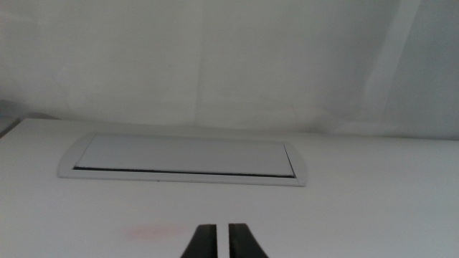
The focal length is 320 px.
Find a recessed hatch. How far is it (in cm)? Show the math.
Location: (107, 156)
Endpoints: (64, 154), (303, 163)
Size in pixels = sqrt((303 - 64)**2 + (163 - 154)**2) = 239 px
True size ~ 34.3 cm
Distance = focal length * true size / size in pixels = 320 * 34.3 / 239 = 45.9 cm
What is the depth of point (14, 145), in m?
0.471
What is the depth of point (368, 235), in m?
0.367
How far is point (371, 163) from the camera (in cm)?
51.3
